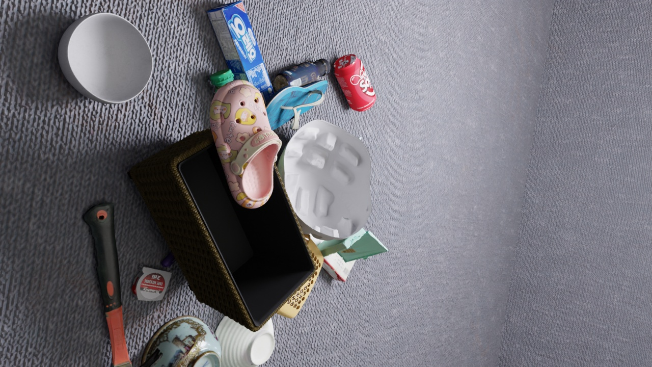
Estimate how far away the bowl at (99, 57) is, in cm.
72.3
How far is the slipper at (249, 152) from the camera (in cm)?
69.8
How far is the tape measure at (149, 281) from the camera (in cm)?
85.9
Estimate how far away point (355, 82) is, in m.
1.185
